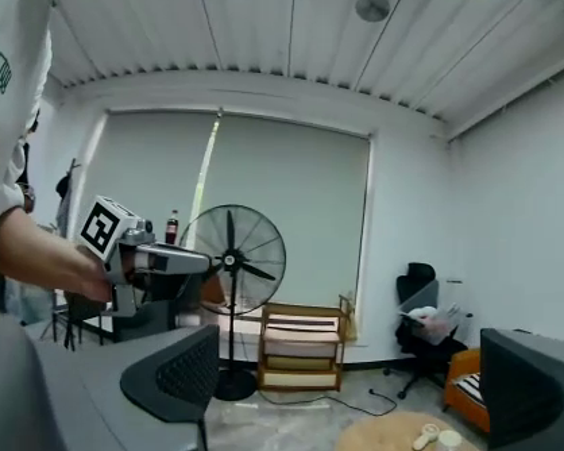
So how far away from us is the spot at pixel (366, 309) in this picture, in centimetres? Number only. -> 172.2
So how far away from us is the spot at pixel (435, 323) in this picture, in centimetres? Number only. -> 115.8
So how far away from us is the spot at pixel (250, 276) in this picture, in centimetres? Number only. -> 149.1
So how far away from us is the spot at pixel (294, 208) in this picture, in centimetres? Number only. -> 203.7
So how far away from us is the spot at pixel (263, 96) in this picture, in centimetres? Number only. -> 200.7
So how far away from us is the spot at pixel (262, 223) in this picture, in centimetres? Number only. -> 151.5
